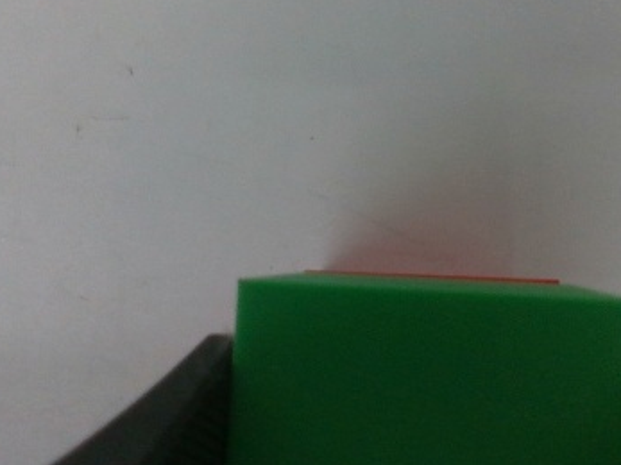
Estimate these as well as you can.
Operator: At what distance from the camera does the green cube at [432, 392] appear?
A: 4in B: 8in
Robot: A: 4in
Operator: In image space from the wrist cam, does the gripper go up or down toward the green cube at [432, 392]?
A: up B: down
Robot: A: up
